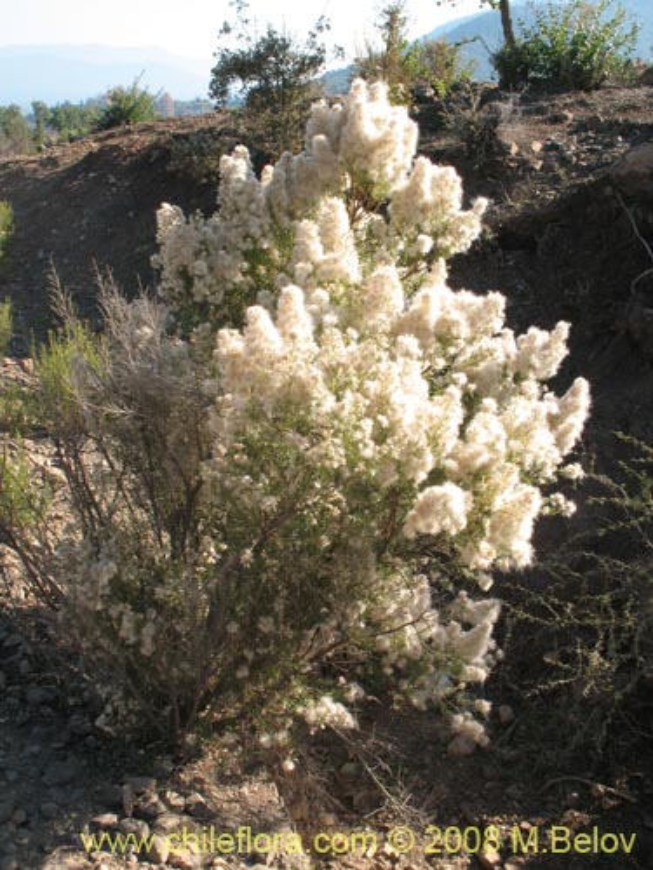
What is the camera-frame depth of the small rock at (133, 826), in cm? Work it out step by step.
Edges: (117, 825), (149, 831)
Actual size across the line of sight ≈ 10.7 cm
Apparent size = √((149 - 117)² + (831 - 825)²) = 33 px
Focal length ≈ 870 px
Distance from the camera = focal length · actual size / apparent size = 870 · 10.7 / 33 = 282.1 cm
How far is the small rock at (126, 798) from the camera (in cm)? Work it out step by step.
Edges: (127, 783), (127, 817)
Actual size across the line of sight ≈ 11.5 cm
Apparent size = 817 - 783 = 34 px
Distance from the camera = focal length · actual size / apparent size = 870 · 11.5 / 34 = 294.3 cm
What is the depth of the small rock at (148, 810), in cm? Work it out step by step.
Edges: (133, 810), (167, 810)
Actual size across the line of sight ≈ 11.5 cm
Apparent size = 167 - 133 = 34 px
Distance from the camera = focal length · actual size / apparent size = 870 · 11.5 / 34 = 294.3 cm
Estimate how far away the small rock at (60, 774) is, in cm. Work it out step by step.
Edges: (44, 774), (79, 771)
Actual size across the line of sight ≈ 12.4 cm
Apparent size = √((79 - 44)² + (774 - 771)²) = 35 px
Distance from the camera = focal length · actual size / apparent size = 870 · 12.4 / 35 = 308.2 cm
